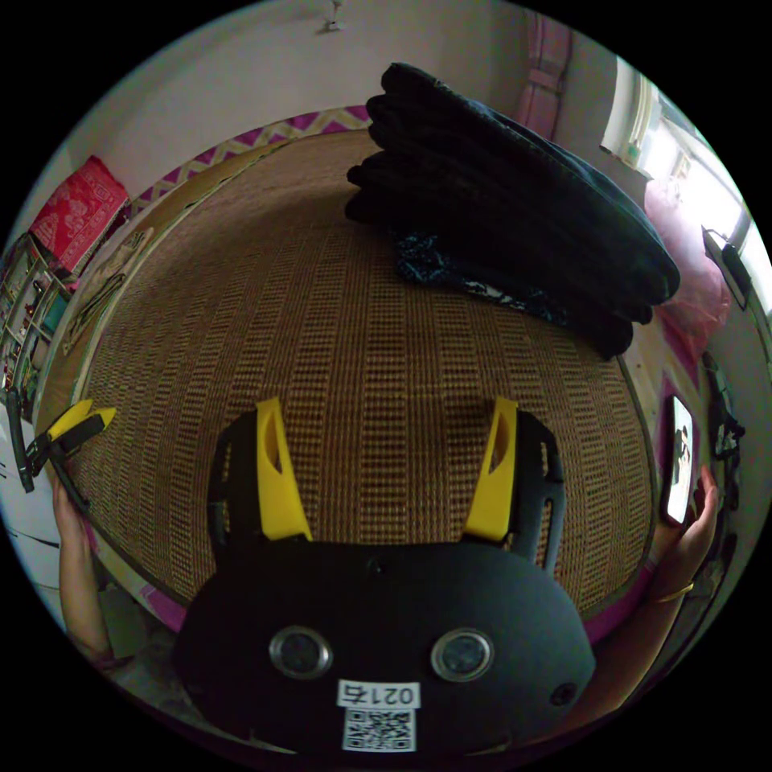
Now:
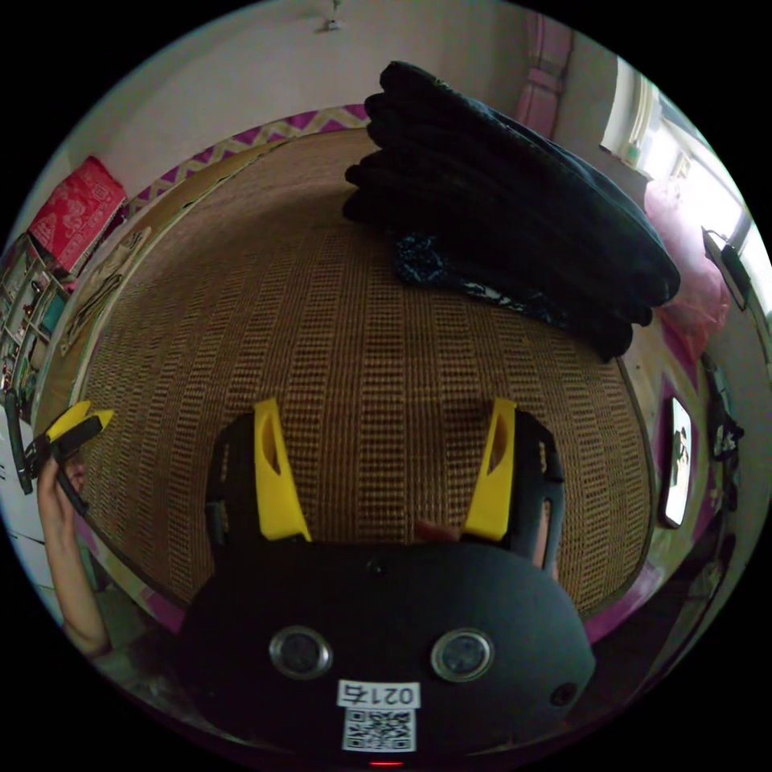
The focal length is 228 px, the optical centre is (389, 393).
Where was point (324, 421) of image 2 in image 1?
[327, 418]
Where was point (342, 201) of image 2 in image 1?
[344, 202]
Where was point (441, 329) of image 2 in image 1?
[443, 327]
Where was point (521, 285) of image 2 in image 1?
[522, 283]
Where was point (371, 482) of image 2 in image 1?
[373, 478]
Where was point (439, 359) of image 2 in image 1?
[441, 356]
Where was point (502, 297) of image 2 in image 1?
[503, 295]
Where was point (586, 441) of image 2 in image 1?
[587, 438]
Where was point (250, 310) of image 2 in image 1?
[253, 309]
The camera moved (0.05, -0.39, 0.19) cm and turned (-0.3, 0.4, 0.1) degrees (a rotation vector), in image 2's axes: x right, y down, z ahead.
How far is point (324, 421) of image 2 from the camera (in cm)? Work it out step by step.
Same point in image 1: (327, 418)
Lens distortion: small
Without the rotation = (327, 418) rotated by (0.3, -0.4, -0.1) degrees = (325, 417)
Disparity in y = 417 - 421 = -4 px, too small to triangulate
Depth by eye ≈ 19.9 cm
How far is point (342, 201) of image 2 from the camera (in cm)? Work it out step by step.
Same point in image 1: (344, 202)
Lens distortion: too large to triangulate
Depth by eye ≈ 34.6 cm
